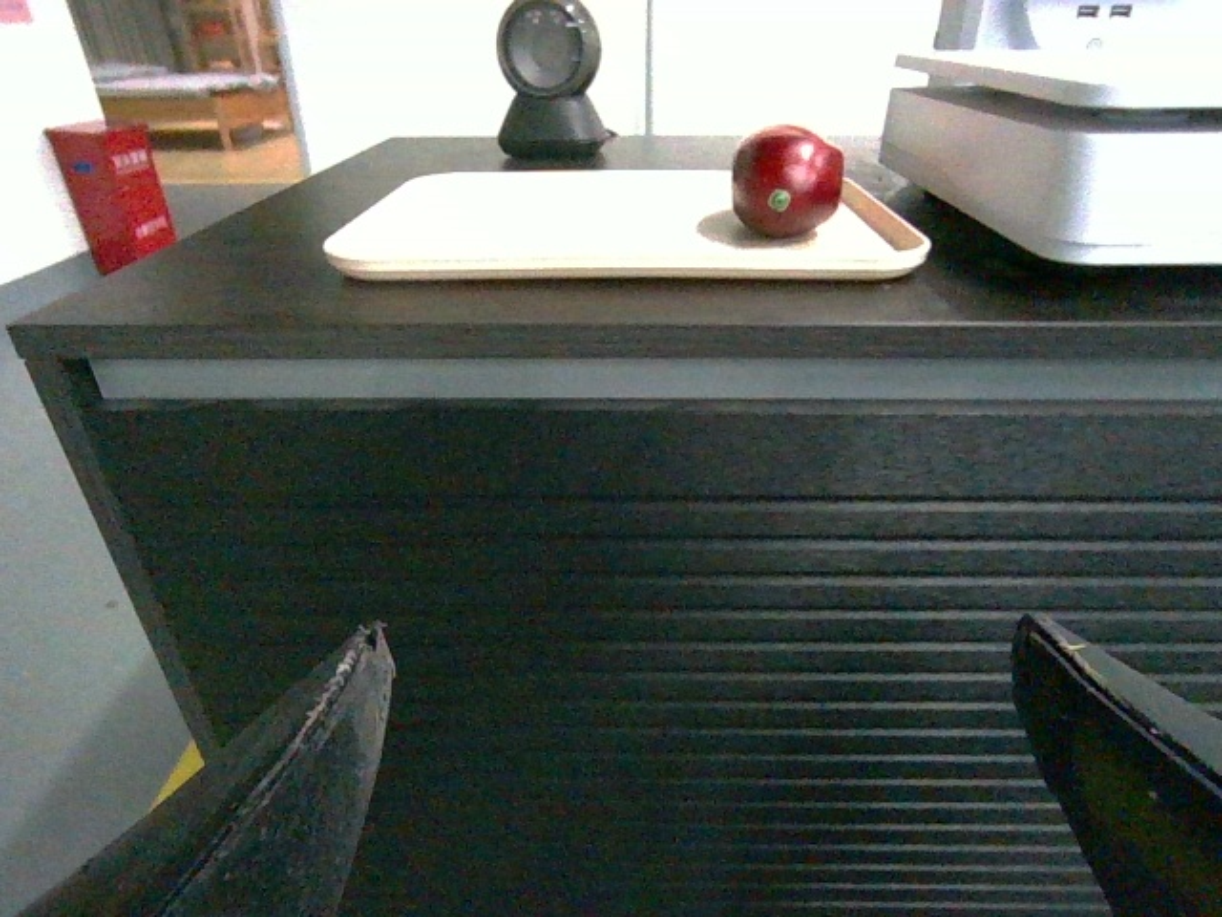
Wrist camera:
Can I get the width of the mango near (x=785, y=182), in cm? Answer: 6 centimeters
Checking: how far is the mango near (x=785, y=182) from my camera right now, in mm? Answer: 402 millimeters
